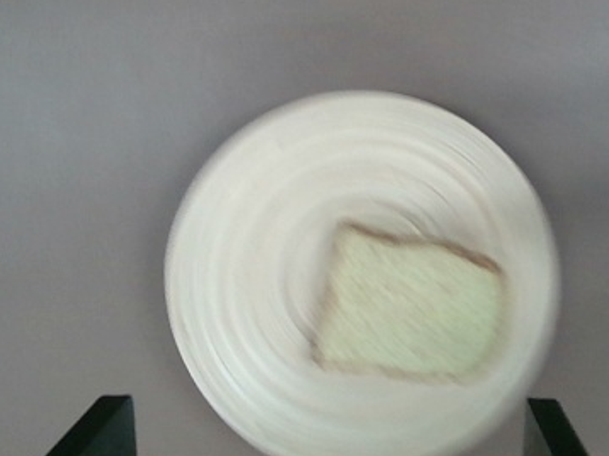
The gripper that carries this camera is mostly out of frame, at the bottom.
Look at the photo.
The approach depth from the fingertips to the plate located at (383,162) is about 14.7 in.
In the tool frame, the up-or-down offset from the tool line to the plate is 2.0 in up.
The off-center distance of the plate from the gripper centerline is 0.8 in to the right.
